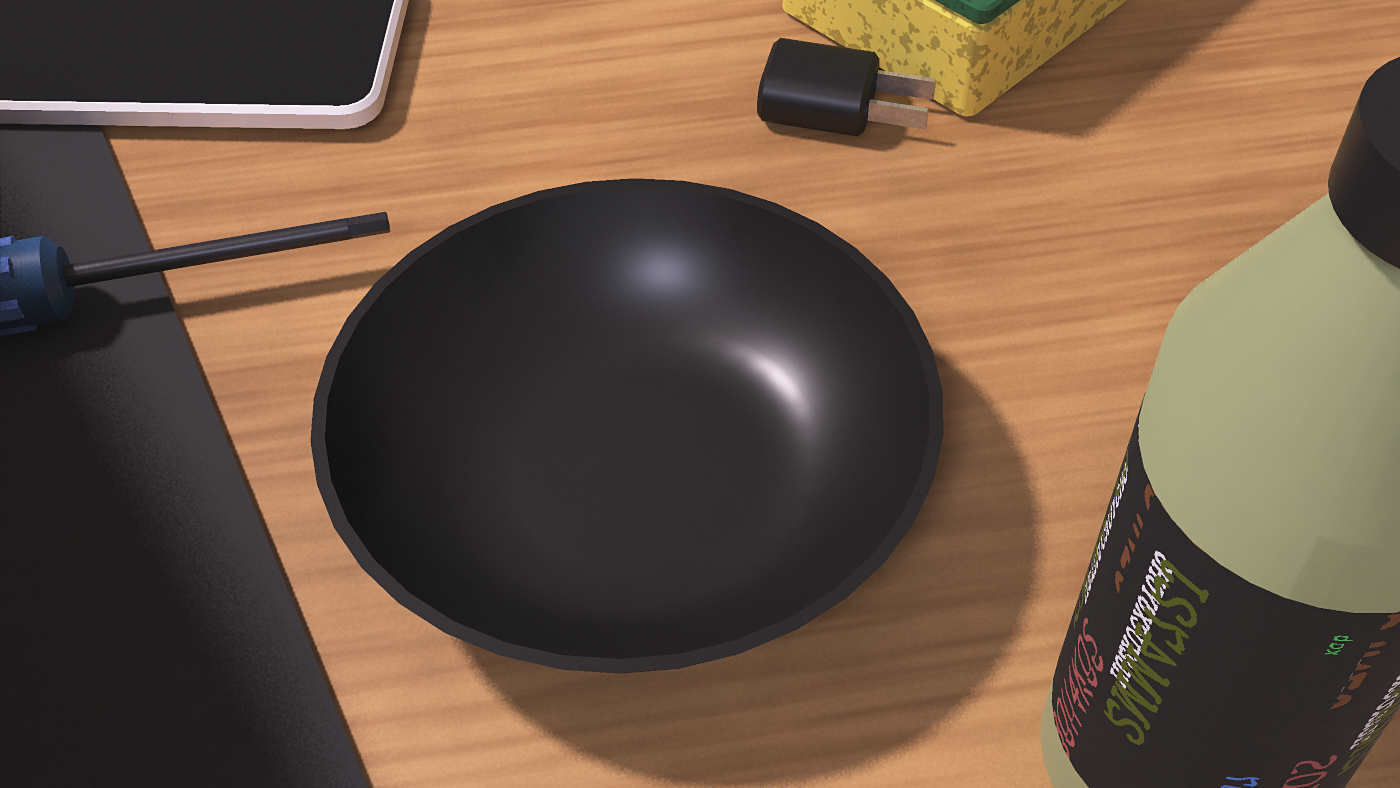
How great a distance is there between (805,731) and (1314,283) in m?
0.155

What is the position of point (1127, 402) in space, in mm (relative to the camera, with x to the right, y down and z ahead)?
(102, 2, 381)

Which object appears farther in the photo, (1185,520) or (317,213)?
(317,213)

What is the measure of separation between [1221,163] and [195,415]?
0.902ft

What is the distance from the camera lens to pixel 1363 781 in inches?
12.54

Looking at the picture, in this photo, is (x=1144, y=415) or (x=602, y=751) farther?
(x=602, y=751)

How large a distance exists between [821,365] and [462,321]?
0.280 feet

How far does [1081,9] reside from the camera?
0.456m

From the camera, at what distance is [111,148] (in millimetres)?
441

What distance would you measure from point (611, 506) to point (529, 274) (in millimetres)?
64

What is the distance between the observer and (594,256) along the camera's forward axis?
38.9 centimetres

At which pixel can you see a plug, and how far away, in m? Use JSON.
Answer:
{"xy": [835, 89], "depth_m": 0.431}

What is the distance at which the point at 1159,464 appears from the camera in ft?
0.785

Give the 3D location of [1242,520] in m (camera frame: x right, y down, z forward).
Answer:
(0.077, 0.018, 0.225)

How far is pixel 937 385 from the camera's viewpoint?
0.345 m

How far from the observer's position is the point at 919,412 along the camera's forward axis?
0.344 m

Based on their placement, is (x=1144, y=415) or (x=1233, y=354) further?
(x=1144, y=415)

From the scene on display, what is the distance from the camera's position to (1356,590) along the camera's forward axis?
225mm
